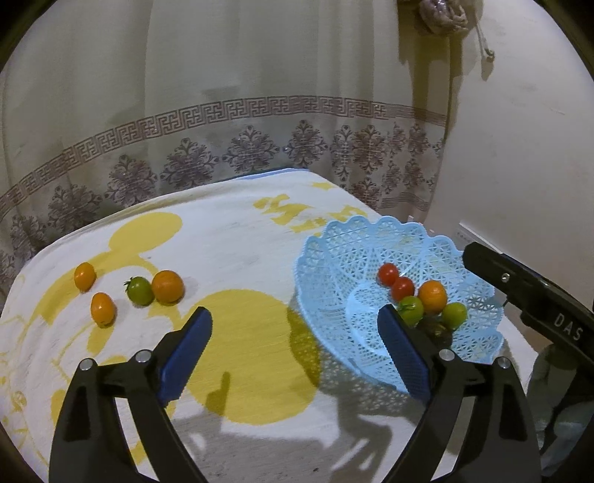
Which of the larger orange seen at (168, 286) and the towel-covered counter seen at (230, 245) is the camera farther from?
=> towel-covered counter
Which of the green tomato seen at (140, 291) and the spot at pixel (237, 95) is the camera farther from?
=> spot at pixel (237, 95)
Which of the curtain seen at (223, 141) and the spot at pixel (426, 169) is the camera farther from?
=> spot at pixel (426, 169)
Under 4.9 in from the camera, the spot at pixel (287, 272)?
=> No.
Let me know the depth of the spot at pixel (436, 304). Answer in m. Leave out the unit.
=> 0.196
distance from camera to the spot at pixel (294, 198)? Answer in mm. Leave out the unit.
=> 396
